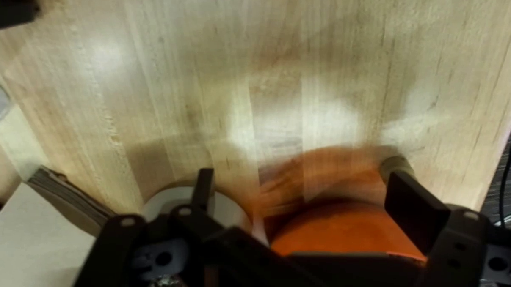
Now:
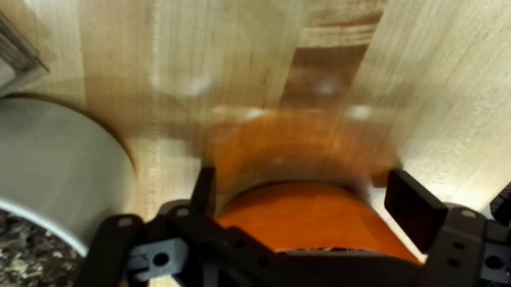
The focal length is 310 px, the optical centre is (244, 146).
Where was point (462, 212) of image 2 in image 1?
on the gripper
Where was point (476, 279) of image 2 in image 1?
on the gripper
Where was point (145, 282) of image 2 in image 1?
on the gripper
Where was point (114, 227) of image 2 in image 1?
on the gripper
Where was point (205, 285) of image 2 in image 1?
on the gripper
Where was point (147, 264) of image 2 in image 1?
on the gripper
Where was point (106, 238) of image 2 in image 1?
on the gripper
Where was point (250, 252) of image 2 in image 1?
on the gripper
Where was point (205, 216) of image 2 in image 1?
on the gripper
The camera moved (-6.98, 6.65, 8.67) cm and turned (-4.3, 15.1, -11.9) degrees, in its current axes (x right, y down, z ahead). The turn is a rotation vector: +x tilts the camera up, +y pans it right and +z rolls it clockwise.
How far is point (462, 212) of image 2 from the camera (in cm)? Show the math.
Same point in image 1: it moves with the camera, so can't triangulate
Depth by eye ≈ 11.8 cm
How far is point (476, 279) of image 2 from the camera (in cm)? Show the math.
Same point in image 1: it moves with the camera, so can't triangulate
Depth by eye ≈ 8.0 cm
